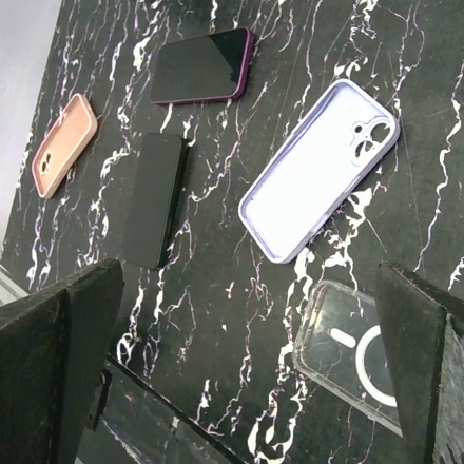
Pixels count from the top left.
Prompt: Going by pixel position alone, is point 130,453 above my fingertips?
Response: No.

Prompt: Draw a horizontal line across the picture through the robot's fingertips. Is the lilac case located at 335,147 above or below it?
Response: In the picture, the lilac case located at 335,147 is above the robot's fingertips.

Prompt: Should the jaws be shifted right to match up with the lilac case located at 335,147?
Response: Yes.

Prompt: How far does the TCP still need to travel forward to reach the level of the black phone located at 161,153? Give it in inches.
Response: Something like 11.5 inches.

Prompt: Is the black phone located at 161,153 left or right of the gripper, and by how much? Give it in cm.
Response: For the black phone located at 161,153: 10.6 centimetres to the left.

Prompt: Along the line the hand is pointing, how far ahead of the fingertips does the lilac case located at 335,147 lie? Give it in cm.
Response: Looks like 19.7 centimetres.

